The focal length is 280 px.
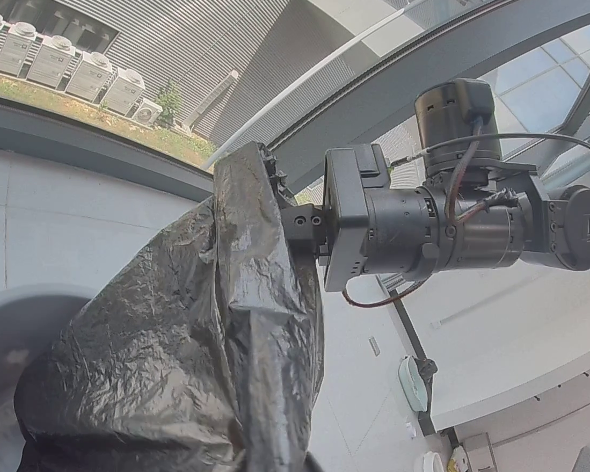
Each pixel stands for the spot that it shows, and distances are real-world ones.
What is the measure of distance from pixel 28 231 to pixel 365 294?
1.955 metres

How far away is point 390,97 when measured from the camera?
74.8 cm

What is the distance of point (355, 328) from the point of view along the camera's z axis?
1410 mm

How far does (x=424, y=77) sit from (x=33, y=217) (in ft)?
3.106

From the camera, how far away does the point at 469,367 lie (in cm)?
214.0

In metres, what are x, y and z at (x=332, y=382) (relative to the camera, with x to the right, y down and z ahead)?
(0.142, 0.513, 0.897)

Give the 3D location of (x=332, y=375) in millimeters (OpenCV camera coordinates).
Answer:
(144, 500, 926)

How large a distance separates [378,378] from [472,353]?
5.776 ft

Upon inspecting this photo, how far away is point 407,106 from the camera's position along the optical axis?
0.730 m

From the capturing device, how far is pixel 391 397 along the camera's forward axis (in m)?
1.345

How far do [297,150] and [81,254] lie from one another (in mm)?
642

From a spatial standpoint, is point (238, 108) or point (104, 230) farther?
point (238, 108)

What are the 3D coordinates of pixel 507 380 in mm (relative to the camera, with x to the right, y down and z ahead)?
(1618, 959, 1604)

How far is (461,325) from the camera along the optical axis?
254.0 cm

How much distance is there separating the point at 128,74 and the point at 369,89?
2.011 ft

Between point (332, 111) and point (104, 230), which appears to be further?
point (332, 111)

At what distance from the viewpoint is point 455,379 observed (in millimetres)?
2030

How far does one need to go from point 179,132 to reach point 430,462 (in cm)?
210.6

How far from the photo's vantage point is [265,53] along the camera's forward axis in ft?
2.047

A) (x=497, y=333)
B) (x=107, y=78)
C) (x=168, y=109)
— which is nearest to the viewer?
(x=107, y=78)

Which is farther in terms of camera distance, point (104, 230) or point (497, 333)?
point (497, 333)

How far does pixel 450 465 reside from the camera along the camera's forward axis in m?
1.839

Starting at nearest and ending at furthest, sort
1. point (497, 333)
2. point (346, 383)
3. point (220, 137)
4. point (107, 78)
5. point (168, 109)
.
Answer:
point (107, 78), point (168, 109), point (220, 137), point (346, 383), point (497, 333)
